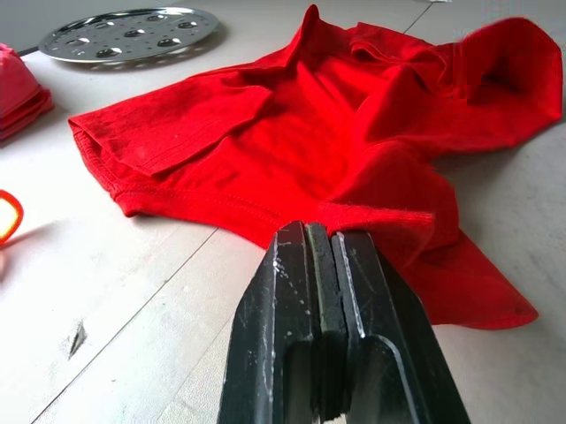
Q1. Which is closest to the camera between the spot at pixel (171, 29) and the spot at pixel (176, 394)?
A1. The spot at pixel (176, 394) is the nearer one.

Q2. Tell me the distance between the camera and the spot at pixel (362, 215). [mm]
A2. 82 millimeters from the camera.

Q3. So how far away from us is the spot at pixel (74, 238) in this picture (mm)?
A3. I'd estimate 187 millimeters.

